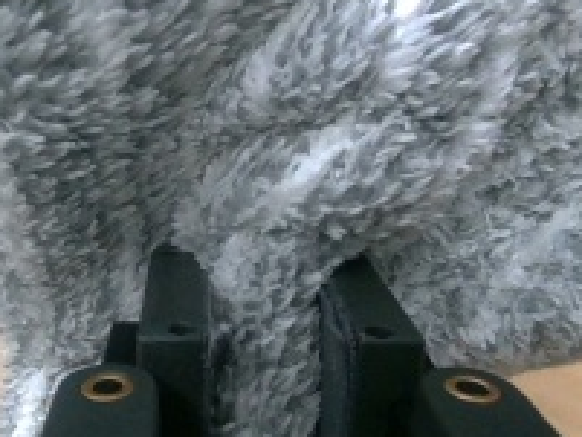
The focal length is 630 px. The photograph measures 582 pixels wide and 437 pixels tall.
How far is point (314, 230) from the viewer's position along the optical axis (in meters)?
0.083

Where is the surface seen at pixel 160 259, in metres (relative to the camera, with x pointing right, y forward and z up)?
(-0.018, 0.084, -0.006)

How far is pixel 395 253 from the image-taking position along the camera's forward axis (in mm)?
93

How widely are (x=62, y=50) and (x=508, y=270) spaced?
0.070 metres

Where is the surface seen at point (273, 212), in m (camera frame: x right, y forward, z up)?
(-0.002, 0.081, 0.001)

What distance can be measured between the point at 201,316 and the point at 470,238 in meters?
0.043

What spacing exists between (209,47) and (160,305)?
0.031 metres

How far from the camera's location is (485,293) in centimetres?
9.9

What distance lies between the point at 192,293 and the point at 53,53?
3.3 centimetres

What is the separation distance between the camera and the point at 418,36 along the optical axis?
75 millimetres

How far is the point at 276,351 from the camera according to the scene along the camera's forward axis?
83 millimetres

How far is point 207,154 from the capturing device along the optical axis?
0.263ft

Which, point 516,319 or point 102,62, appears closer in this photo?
point 102,62

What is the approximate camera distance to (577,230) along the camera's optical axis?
0.320 feet

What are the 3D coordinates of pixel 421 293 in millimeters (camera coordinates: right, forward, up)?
(19, 98, -11)

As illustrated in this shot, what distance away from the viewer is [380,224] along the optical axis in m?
0.085

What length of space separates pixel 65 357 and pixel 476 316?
61 millimetres

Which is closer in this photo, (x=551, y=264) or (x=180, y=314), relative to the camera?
(x=180, y=314)

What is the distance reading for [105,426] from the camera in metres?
0.061
